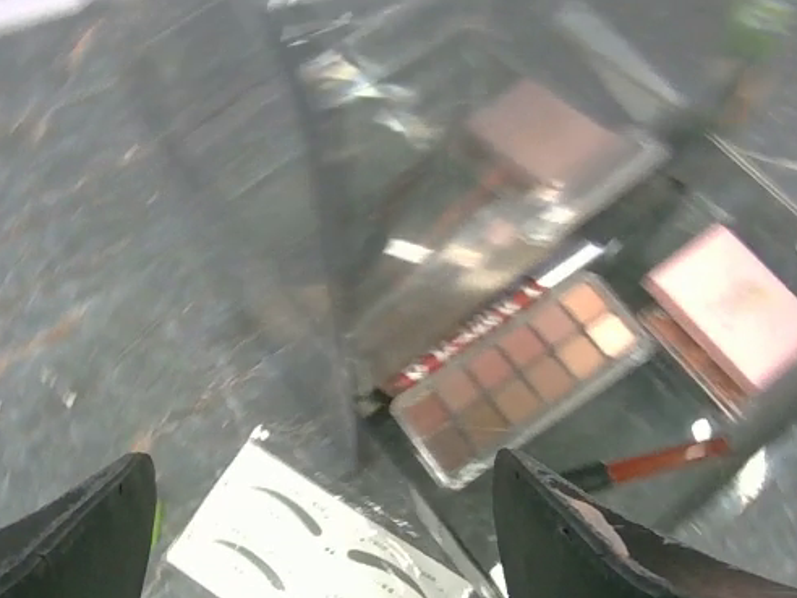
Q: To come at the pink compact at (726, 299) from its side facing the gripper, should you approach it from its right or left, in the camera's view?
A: Left
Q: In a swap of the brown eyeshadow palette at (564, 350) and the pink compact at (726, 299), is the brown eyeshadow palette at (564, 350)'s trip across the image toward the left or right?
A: Right
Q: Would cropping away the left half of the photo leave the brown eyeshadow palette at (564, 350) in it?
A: Yes
